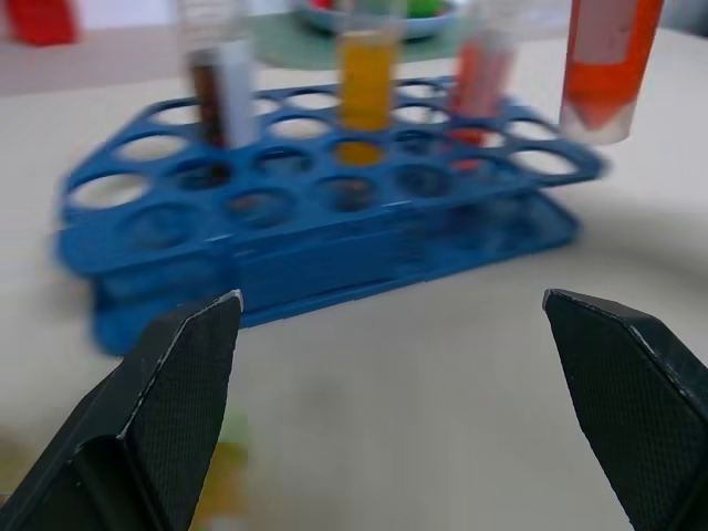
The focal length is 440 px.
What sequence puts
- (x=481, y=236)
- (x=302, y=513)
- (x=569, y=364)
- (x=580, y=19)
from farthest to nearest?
1. (x=481, y=236)
2. (x=580, y=19)
3. (x=302, y=513)
4. (x=569, y=364)

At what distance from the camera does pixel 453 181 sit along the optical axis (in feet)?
0.637

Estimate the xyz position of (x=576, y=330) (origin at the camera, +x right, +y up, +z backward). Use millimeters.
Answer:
(45, -13, -89)

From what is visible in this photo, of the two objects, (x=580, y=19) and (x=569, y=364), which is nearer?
(x=569, y=364)

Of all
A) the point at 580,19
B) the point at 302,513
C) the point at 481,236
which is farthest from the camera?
the point at 481,236

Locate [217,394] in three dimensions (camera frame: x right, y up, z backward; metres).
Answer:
(-0.027, -0.025, -0.086)

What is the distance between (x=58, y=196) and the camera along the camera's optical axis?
0.233m

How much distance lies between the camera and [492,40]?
225mm

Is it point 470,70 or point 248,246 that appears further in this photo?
point 470,70

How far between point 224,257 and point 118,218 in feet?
0.142

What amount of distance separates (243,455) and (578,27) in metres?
0.201

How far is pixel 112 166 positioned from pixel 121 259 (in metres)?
0.065

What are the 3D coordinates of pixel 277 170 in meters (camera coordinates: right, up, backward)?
(-0.035, 0.044, -0.200)

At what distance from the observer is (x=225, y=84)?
185mm

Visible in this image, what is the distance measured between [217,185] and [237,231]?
0.175ft

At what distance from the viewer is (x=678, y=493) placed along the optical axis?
0.199 feet

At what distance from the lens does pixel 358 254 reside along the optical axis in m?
0.180

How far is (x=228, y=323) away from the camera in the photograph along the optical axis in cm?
9.5

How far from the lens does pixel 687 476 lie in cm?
6.0

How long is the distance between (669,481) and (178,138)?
0.708ft

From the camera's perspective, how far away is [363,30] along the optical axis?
0.653 ft

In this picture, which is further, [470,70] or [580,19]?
[470,70]

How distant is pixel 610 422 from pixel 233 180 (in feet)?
0.514
